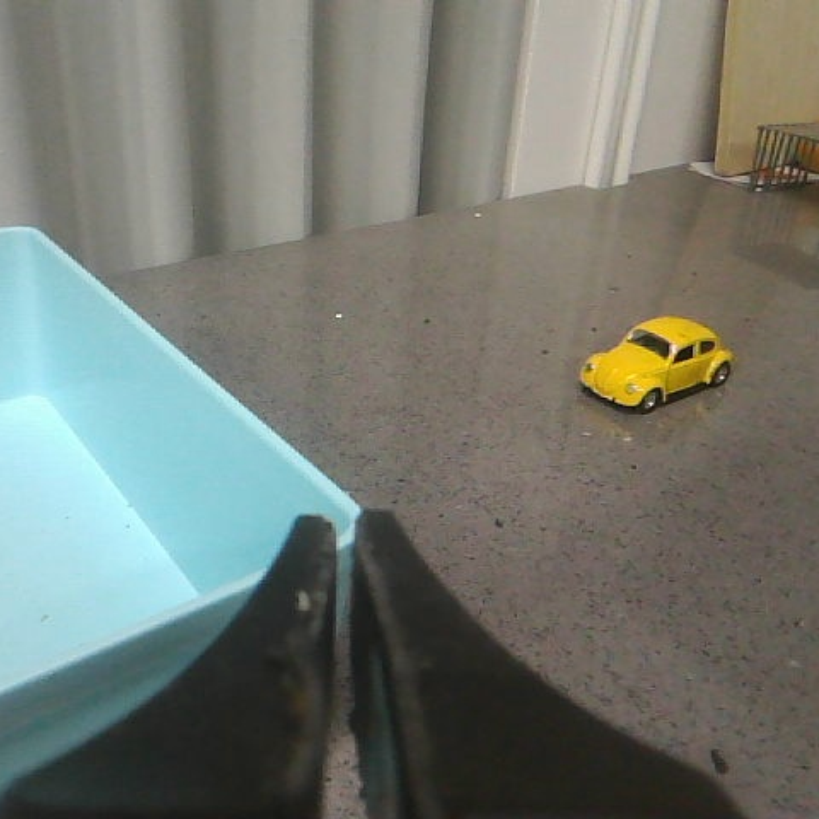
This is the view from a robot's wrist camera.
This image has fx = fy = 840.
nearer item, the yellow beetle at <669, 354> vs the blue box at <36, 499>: The blue box.
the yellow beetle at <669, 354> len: 0.089m.
